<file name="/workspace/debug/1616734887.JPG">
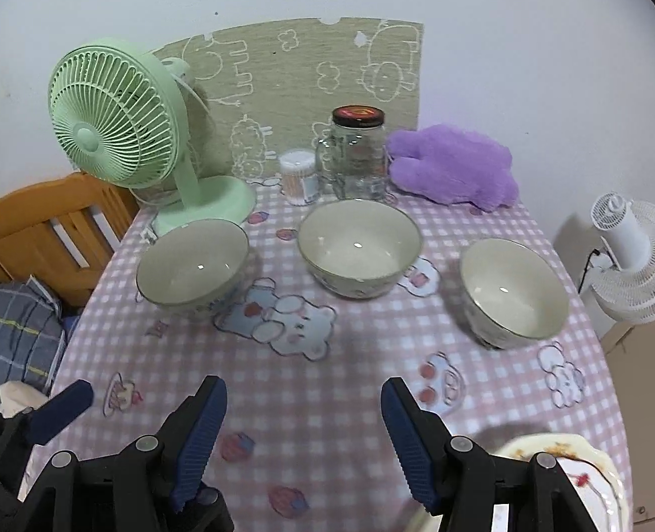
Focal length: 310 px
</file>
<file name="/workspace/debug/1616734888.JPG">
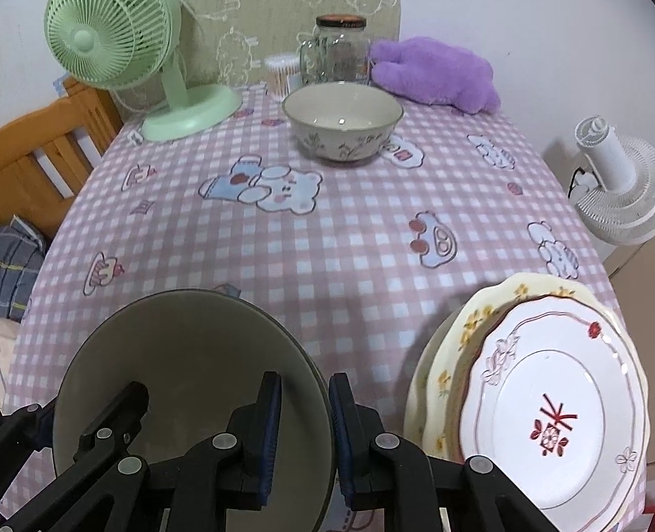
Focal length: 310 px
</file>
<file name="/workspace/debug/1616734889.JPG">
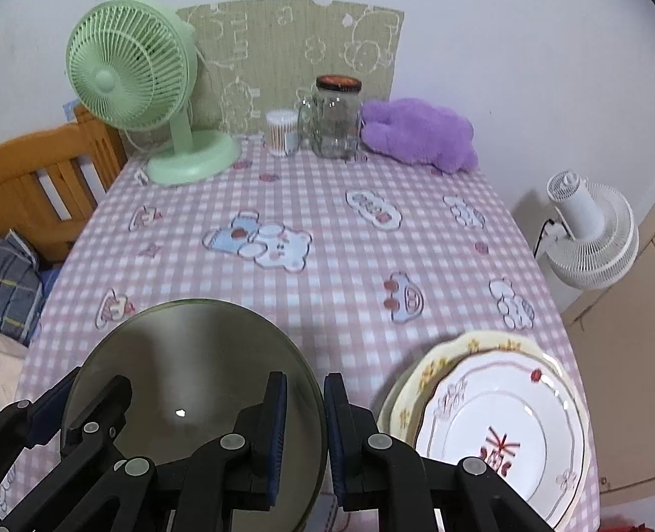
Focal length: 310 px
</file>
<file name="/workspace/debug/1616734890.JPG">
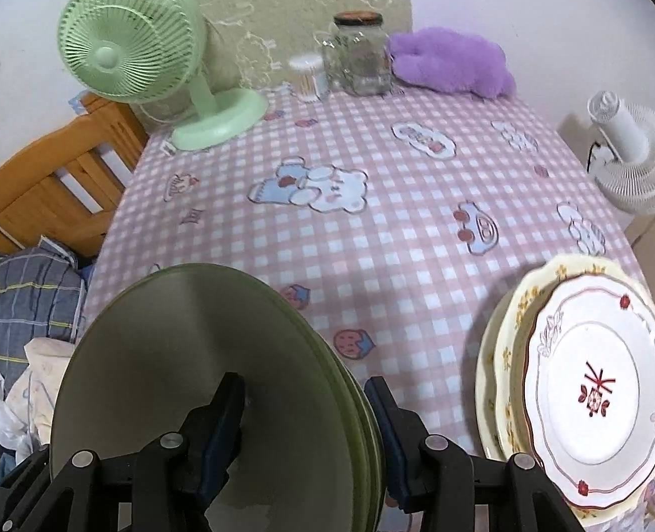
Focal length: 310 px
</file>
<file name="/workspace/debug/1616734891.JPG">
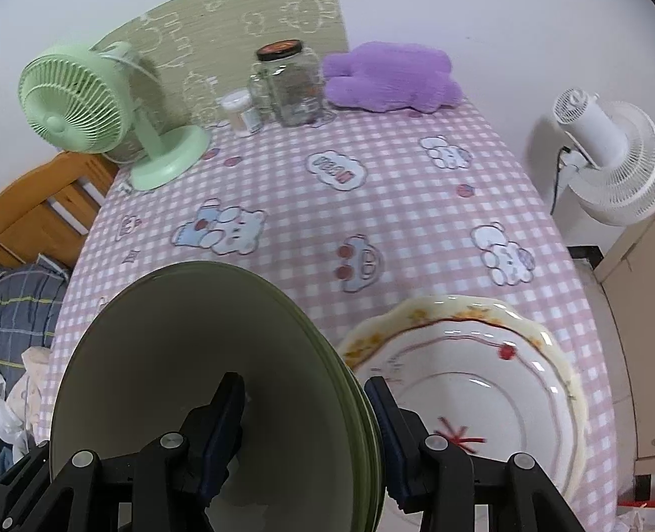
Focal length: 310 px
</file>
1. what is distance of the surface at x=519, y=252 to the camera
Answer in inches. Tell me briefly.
11.5 inches or so.
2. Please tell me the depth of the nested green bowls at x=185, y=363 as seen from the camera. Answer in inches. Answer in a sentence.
It's roughly 4.5 inches from the lens.
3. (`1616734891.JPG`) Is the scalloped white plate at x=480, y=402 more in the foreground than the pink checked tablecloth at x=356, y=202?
yep
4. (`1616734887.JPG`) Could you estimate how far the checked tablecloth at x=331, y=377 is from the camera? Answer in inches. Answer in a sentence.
The camera is 10.9 inches from the checked tablecloth at x=331, y=377.
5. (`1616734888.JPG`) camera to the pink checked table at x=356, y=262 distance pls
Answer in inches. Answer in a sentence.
The depth is 10.4 inches.
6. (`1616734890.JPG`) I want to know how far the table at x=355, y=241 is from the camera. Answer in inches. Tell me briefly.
Around 11.6 inches.
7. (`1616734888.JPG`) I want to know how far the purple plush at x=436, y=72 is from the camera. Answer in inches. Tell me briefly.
Close to 15.9 inches.
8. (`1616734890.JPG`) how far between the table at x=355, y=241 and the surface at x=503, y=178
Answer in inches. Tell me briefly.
About 8.4 inches, straight-line.
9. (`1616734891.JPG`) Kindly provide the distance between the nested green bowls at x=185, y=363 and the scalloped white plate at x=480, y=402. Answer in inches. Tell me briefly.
Approximately 7.7 inches.
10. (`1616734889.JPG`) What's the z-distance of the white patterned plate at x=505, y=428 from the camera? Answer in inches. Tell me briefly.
Maybe 8.4 inches.
